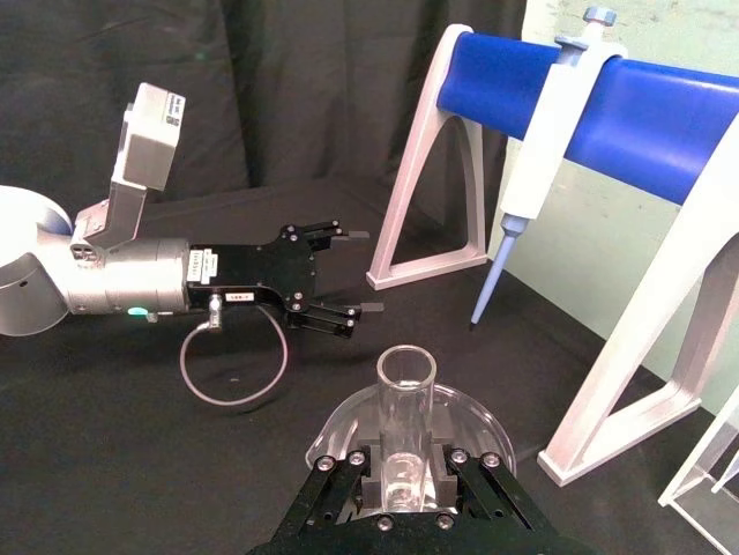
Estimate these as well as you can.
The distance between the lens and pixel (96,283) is 31.1 cm.
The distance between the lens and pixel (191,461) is 34.0 cm.
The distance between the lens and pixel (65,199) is 65.4 cm.
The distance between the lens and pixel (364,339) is 46.3 cm.
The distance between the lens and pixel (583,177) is 77.7 cm.
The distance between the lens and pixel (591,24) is 28.2 cm.
